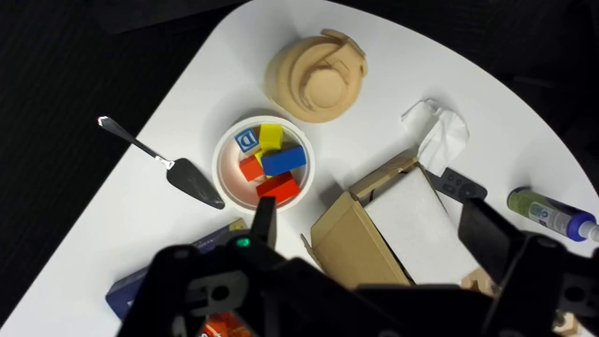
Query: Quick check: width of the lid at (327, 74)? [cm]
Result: 7.9 cm
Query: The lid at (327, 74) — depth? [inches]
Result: 12.1 in
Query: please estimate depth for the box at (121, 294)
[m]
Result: 0.543 m
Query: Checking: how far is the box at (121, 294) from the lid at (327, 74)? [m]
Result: 0.480 m
